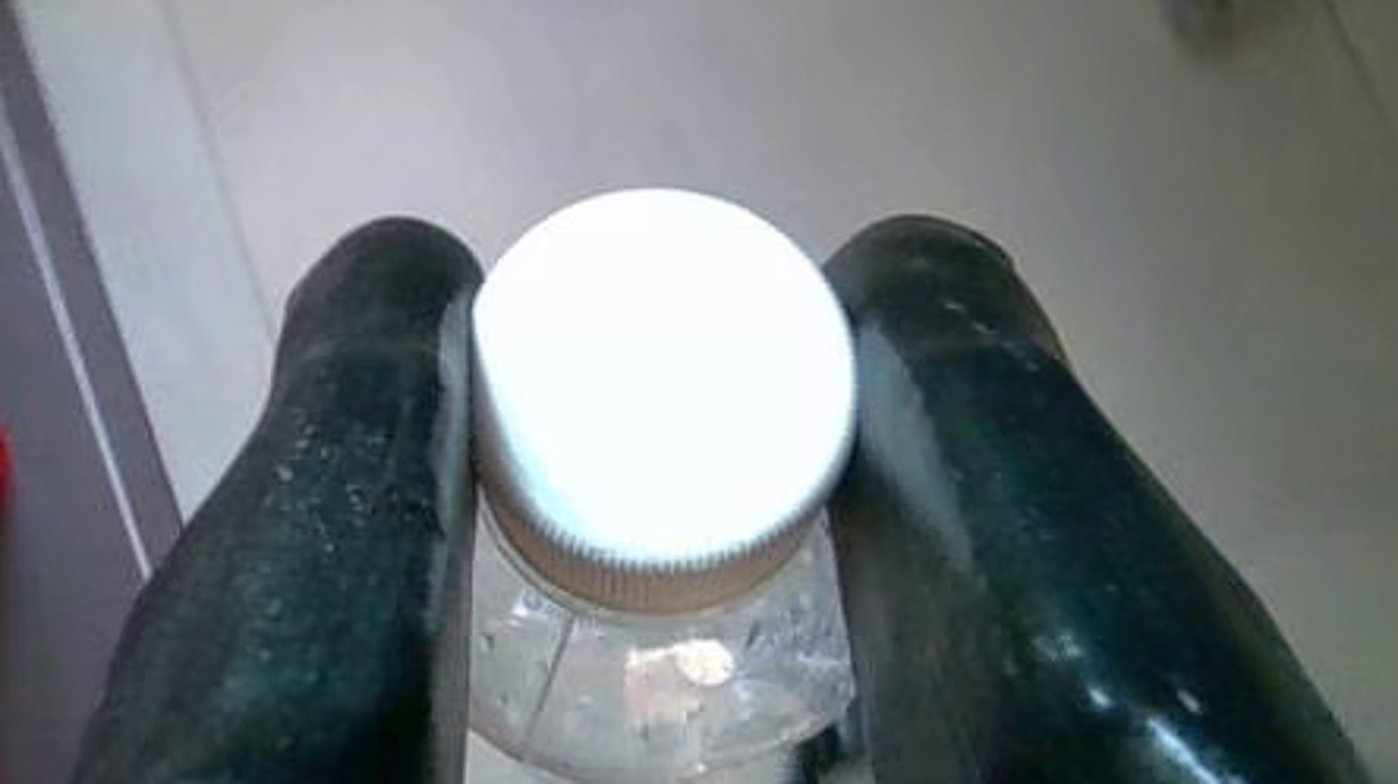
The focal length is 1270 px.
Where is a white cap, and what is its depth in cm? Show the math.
Pixel: (662, 407)
Edges: (660, 189), (670, 611)
Span in the image = sqrt((670 - 660)**2 + (611 - 189)**2) = 422 px
Actual span ~ 3.0 cm
Depth = focal length * actual span / span in the image = 1270 * 3.0 / 422 = 9.0 cm
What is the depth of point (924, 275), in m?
0.086
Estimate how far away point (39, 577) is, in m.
0.730
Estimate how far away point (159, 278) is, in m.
0.733
